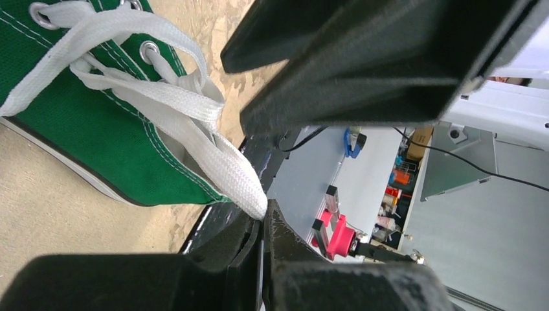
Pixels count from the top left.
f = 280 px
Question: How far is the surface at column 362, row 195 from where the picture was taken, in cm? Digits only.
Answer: 261.3

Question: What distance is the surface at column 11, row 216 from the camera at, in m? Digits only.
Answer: 0.144

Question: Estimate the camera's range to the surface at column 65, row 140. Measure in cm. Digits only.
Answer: 13.2

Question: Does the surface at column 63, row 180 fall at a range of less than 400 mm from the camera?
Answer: Yes.

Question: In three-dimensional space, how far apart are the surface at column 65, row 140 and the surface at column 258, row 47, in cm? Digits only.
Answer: 10.2

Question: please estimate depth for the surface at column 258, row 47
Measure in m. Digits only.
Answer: 0.126

